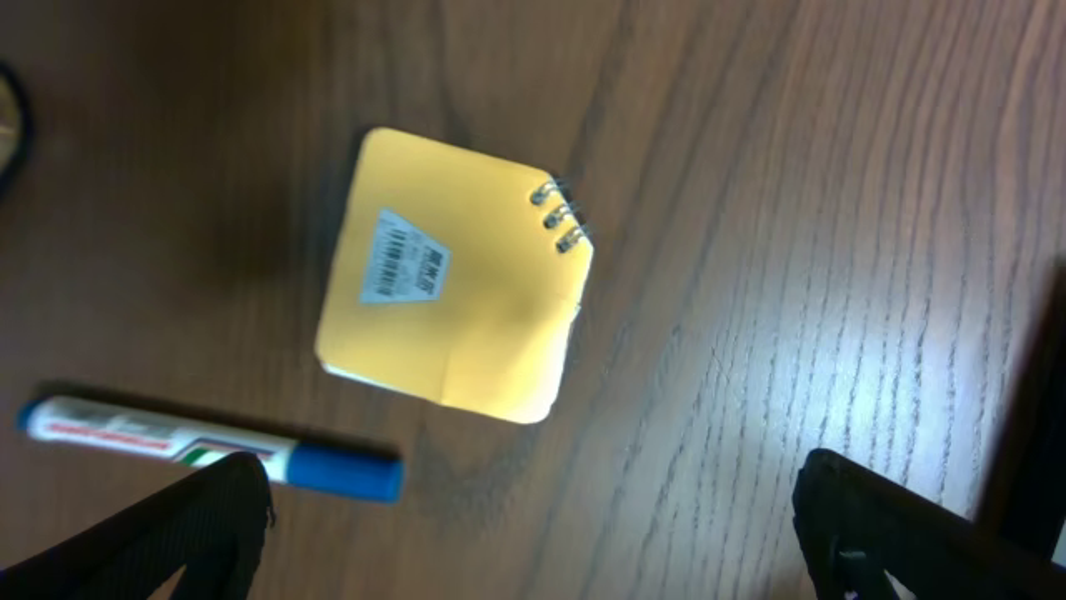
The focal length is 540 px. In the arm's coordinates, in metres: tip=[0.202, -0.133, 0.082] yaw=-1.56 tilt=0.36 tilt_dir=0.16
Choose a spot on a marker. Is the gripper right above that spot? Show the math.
Marker: at (69, 419)
Spot straight below the gripper: (543, 387)
Offset right in the image ≈ -0.167 m
Offset up in the image ≈ -0.016 m
Image right, in the arm's axes = (cos(yaw), sin(yaw)) = (cos(-1.56), sin(-1.56)) = (0.011, -1.000)
Image up, in the arm's axes = (-sin(yaw), cos(yaw)) = (1.000, 0.011)
Move = offset right · image right + offset up · image up = -0.167 · (0.011, -1.000) + (-0.016) · (1.000, 0.011) = (-0.018, 0.167) m
Target = tip + move = (0.202, -0.133) + (-0.018, 0.167) = (0.184, 0.034) m
Length of the move = √((-0.018)² + 0.167²) = 0.168 m
Lined up (within 0.02 m)? 0.168 ≥ 0.02, so no
